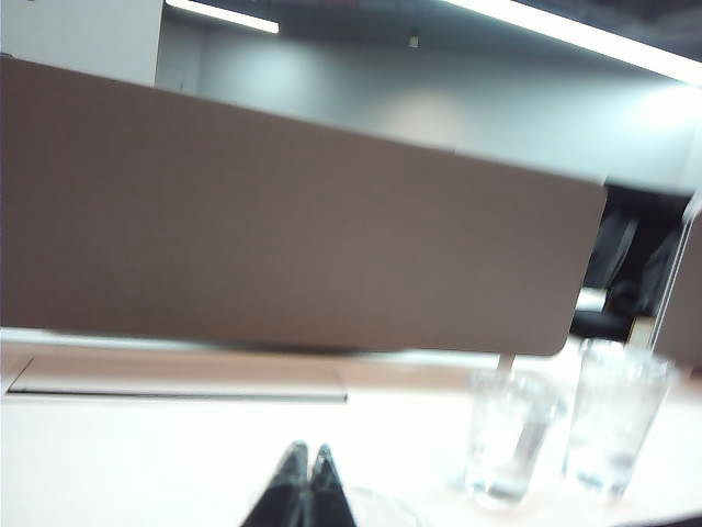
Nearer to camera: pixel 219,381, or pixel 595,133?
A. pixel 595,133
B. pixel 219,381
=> B
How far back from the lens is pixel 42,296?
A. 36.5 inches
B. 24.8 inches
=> B
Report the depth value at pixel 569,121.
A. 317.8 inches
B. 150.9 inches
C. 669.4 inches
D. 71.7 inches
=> B
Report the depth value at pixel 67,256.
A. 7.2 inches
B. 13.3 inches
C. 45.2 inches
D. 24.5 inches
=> D
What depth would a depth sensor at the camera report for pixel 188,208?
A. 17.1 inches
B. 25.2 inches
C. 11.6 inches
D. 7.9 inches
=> B
